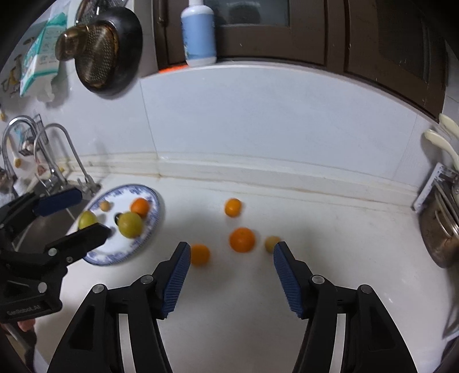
(1) How wide do my fingers need to spread to hold the larger orange located at x=243, y=240 (inches)?
Solution: 1.6
(2) How long would a straight line from the blue-patterned white plate located at x=117, y=248 to the larger orange located at x=243, y=240 be (inches)?
Solution: 9.2
